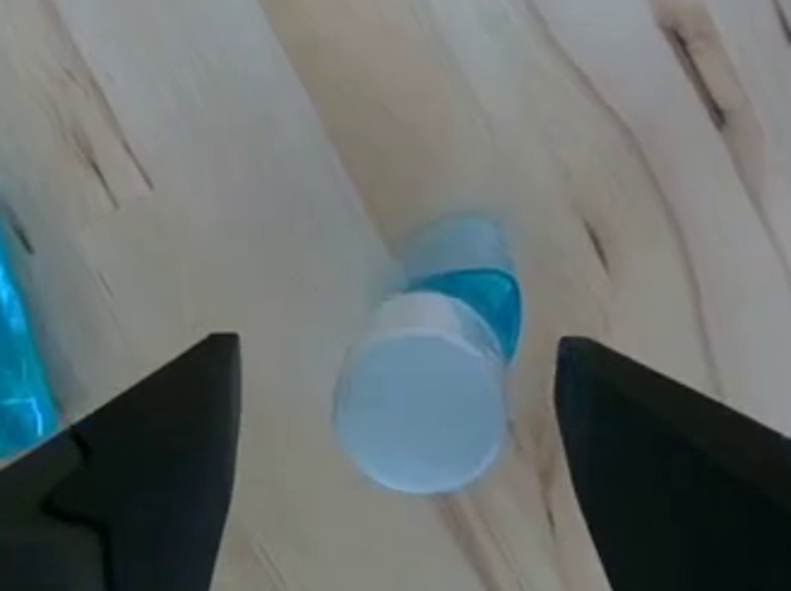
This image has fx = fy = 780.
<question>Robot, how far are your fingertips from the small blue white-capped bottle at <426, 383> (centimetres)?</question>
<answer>1.0</answer>
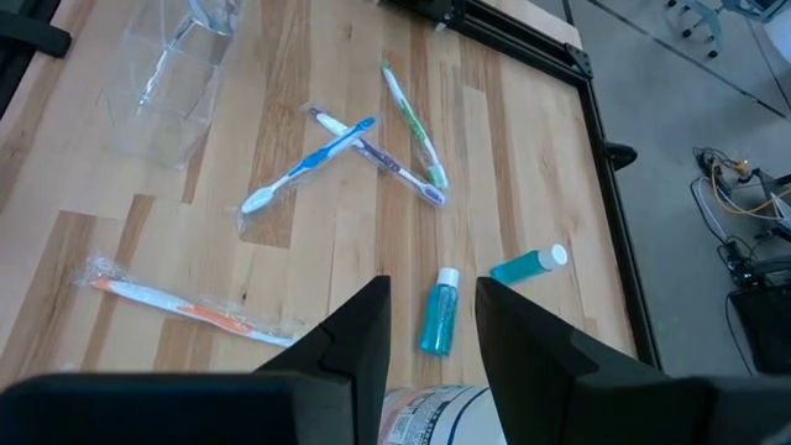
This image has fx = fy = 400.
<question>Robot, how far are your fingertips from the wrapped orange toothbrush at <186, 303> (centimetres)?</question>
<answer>28.0</answer>
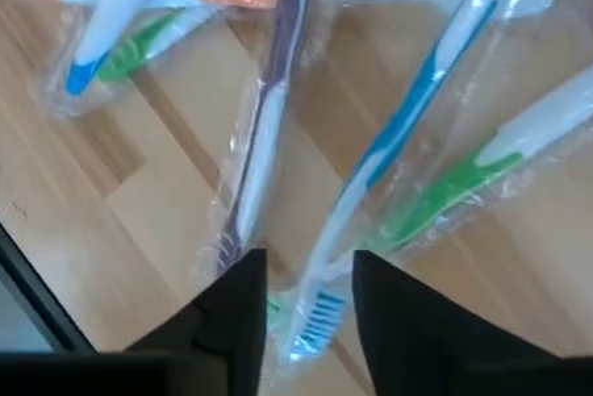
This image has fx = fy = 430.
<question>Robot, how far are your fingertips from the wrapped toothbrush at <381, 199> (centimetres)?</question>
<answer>5.7</answer>
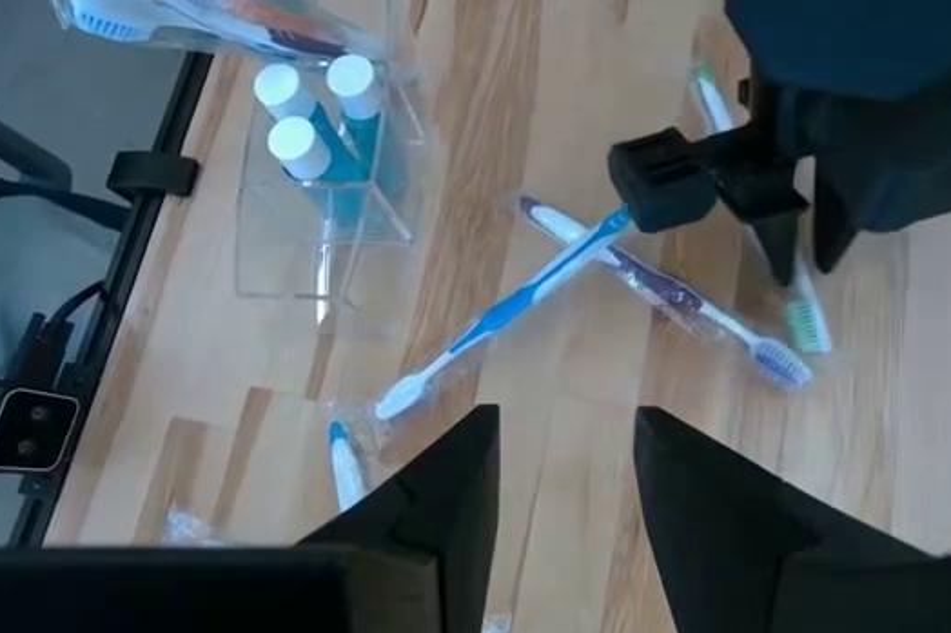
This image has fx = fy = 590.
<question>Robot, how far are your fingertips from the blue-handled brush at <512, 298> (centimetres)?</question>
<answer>21.4</answer>
